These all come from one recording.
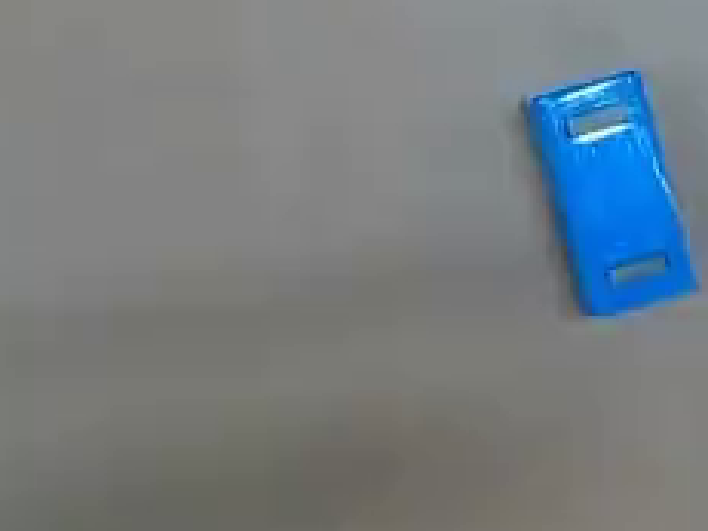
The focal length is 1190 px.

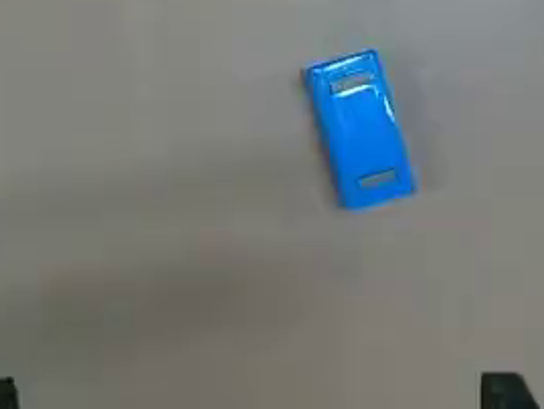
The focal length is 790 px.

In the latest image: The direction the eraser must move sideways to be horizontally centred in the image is left.
